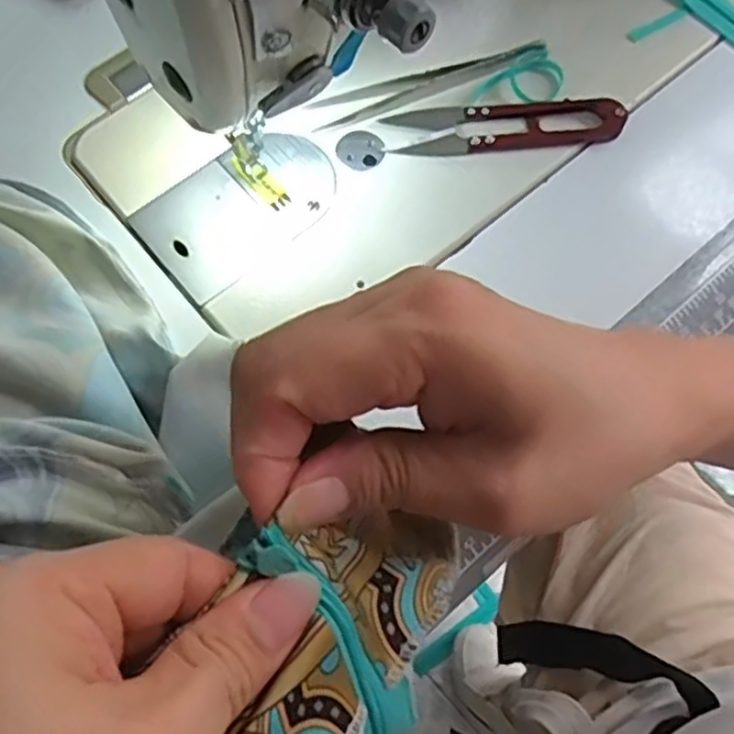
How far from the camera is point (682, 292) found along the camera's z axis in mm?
330

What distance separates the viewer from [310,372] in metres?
0.17

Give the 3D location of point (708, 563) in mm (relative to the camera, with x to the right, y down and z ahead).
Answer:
(244, 140, 512)

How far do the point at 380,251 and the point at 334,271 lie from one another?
2.4cm

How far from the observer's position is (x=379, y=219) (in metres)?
0.35

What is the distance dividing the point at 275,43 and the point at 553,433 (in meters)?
0.16

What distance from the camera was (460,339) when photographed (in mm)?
170

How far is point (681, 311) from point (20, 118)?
730mm

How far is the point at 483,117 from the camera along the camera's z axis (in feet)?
1.20

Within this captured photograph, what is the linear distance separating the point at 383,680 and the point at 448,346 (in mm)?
99

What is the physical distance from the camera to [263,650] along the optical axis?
0.565 feet

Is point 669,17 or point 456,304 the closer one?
point 456,304

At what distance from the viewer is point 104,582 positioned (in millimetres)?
159

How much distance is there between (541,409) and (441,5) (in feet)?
1.05

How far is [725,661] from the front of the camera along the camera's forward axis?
0.44 metres

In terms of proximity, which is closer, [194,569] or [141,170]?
[194,569]

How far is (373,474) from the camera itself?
18.9cm

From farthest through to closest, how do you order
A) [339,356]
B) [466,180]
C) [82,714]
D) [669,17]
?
1. [669,17]
2. [466,180]
3. [339,356]
4. [82,714]

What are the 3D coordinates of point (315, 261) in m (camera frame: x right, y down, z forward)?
(-0.025, -0.050, 0.341)

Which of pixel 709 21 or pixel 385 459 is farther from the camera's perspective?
pixel 709 21

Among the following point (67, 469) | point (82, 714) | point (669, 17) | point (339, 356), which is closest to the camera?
point (82, 714)

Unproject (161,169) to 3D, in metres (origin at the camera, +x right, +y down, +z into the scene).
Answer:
(-0.103, -0.099, 0.359)

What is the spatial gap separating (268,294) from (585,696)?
33.1cm
